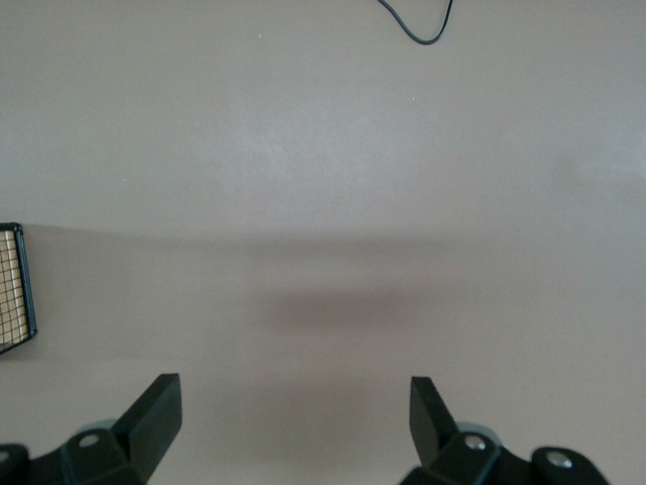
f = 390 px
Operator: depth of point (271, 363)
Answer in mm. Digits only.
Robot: 548
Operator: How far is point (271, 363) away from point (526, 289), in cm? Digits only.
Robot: 37.1
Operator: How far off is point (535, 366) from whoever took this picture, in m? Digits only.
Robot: 0.554
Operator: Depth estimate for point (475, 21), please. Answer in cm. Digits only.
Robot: 49.2
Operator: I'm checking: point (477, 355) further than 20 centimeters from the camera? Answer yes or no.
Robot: yes
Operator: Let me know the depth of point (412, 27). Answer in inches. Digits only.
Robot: 19.4
